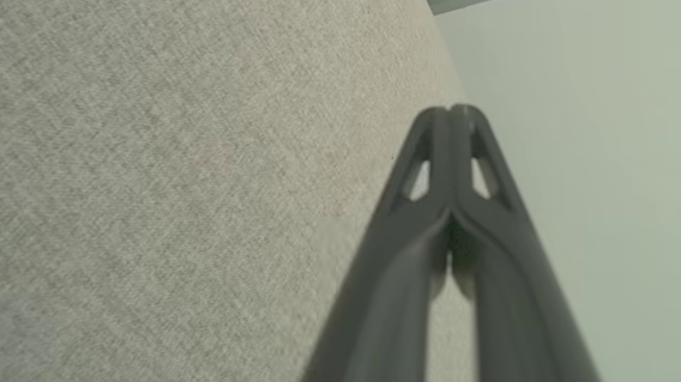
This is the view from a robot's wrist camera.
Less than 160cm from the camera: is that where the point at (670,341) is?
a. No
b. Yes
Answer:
b.
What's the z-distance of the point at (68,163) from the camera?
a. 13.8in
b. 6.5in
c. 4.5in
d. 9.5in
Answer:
b.
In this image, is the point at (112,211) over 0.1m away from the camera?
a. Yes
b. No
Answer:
a.
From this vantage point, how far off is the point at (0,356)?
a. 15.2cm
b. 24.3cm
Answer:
a.
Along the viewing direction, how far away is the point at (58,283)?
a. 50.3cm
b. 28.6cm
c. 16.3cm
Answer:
c.
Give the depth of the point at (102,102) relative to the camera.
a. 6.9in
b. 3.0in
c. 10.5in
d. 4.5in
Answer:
a.
